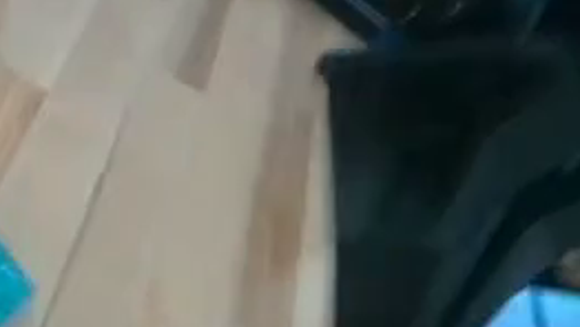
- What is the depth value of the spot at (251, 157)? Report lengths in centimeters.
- Close to 46.1cm.
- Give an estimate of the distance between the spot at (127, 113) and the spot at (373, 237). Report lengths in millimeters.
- Around 270mm, point to point.
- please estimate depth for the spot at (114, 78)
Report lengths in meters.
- It's roughly 0.413m from the lens.
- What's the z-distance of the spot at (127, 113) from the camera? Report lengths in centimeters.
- Approximately 40.3cm.
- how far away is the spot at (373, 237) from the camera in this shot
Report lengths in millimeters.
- Its depth is about 161mm.
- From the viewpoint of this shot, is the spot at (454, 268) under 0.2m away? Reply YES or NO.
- YES.
